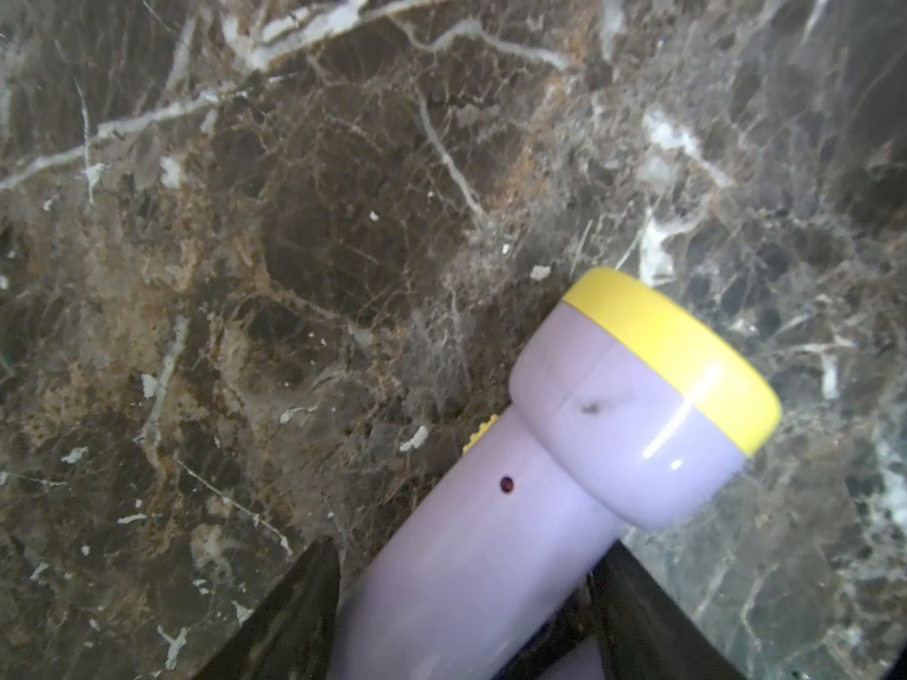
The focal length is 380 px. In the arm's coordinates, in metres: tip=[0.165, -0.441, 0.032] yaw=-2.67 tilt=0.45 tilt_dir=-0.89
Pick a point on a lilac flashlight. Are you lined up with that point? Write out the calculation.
Lilac flashlight: at (572, 471)
Going straight down, the gripper lands at: (463, 557)
Offset right in the image ≈ 0.023 m
Offset up in the image ≈ 0.029 m
Image right, in the arm's axes = (cos(yaw), sin(yaw)) = (cos(-2.67), sin(-2.67)) = (-0.891, -0.454)
Image up, in the arm's axes = (-sin(yaw), cos(yaw)) = (0.454, -0.891)
Move = offset right × image right + offset up × image up = 0.023 × (-0.891, -0.454) + 0.029 × (0.454, -0.891) = (-0.007, -0.036) m
New position = tip + move = (0.165, -0.441) + (-0.007, -0.036) = (0.158, -0.477) m
Length of the move = √((-0.007)² + (-0.036)²) = 0.037 m
Lined up (within 0.02 m)? 0.037 ≥ 0.02, so no
